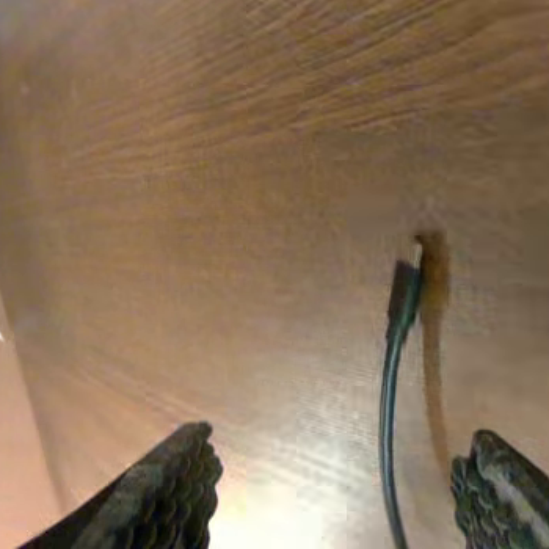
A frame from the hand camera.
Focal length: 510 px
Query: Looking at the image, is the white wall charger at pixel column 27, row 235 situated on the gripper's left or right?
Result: There isn't a white wall charger in this view.
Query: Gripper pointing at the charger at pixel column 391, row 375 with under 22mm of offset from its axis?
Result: No.
